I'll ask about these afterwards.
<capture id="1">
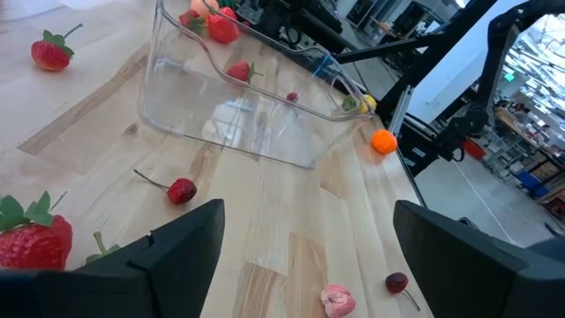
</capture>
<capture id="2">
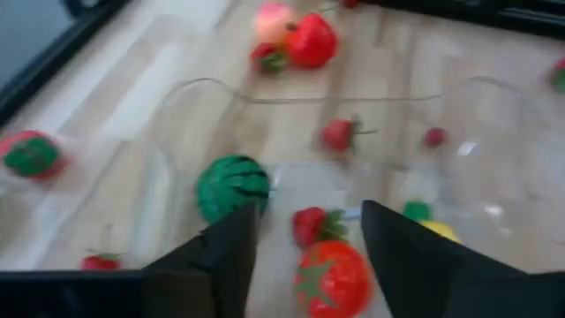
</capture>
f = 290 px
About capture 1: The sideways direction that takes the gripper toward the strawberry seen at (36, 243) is left.
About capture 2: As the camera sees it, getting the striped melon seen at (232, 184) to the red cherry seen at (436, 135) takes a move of 195 mm right, 43 mm up and 85 mm forward.
